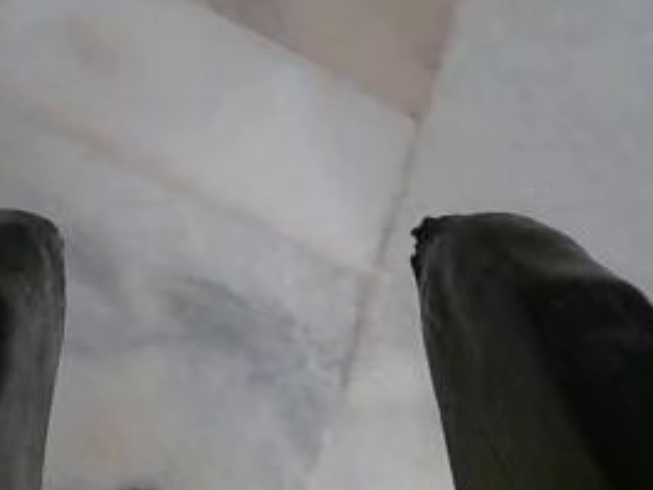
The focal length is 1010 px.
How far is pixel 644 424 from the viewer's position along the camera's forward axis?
67mm

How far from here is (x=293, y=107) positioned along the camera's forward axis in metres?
0.674

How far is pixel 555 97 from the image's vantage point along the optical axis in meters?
0.698

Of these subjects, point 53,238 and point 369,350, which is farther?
point 369,350

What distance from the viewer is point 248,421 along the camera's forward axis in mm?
654

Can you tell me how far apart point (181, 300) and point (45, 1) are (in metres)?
0.226

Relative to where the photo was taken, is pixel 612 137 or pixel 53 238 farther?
pixel 612 137

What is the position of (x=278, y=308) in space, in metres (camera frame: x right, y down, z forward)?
(-0.033, 0.041, 0.662)

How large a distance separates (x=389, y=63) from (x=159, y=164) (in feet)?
0.561

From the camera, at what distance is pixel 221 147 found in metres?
0.666

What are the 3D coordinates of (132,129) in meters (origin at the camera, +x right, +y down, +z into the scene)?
(-0.132, -0.077, 0.661)

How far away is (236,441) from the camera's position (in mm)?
652

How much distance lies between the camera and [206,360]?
0.654 metres

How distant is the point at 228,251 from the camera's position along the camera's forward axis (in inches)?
26.05

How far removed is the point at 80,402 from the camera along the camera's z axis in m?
0.642

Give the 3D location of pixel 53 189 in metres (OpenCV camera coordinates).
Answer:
(-0.183, -0.037, 0.651)

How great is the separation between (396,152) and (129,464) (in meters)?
0.270

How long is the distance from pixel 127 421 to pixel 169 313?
7.5 cm

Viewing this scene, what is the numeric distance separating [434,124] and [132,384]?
0.870 ft

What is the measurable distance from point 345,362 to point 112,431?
0.157m
